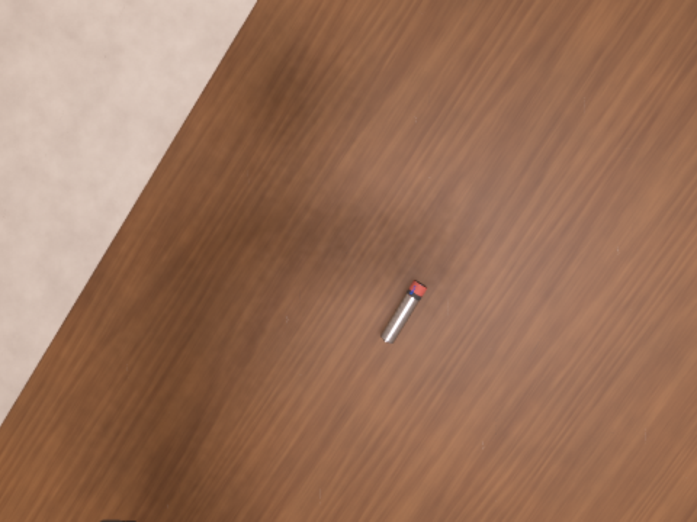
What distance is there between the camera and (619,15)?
39.8cm

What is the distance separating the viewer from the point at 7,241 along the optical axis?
1375 mm

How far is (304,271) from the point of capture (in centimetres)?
43.4

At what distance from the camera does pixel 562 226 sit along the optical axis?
1.357 feet

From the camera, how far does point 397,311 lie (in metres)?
0.42

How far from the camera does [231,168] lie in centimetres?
43.3

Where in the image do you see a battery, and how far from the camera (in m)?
(402, 312), 0.419 m

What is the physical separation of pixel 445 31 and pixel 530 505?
32.2cm

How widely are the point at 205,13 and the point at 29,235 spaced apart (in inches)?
22.86

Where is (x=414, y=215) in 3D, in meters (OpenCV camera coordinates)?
(0.044, -0.030, 0.423)

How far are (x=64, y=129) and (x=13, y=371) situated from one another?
0.52 meters

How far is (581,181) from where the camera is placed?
0.41 m

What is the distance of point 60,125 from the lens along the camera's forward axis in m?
1.34

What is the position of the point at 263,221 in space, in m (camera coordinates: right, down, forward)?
(-0.056, -0.027, 0.434)
